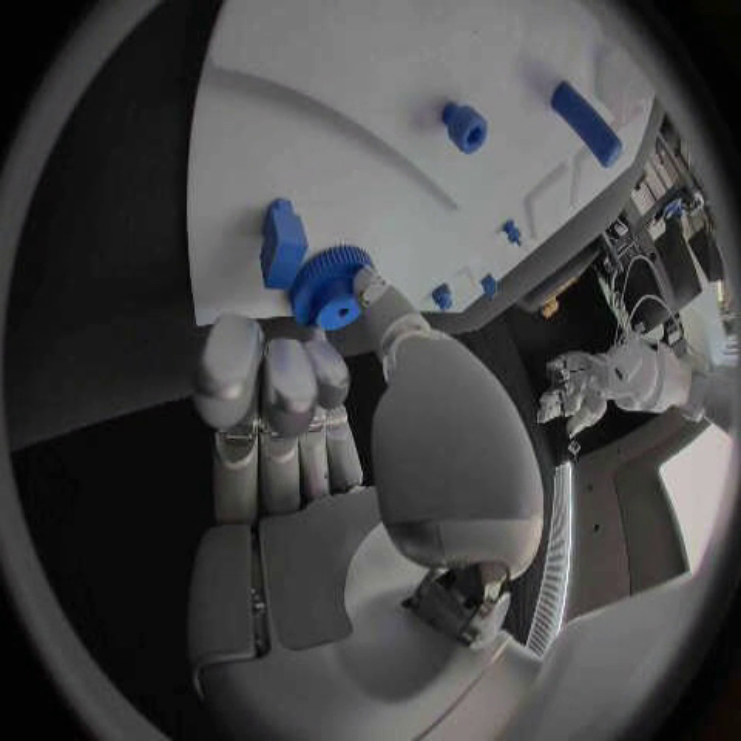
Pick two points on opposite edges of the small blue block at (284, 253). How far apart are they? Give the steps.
Real size ≈ 3.1 cm
Edges: (284, 199), (284, 289)
Size in the image = 289 − 199 = 90 px
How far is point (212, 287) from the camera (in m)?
0.092
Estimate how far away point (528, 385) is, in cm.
191.8
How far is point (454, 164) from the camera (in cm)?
7.8
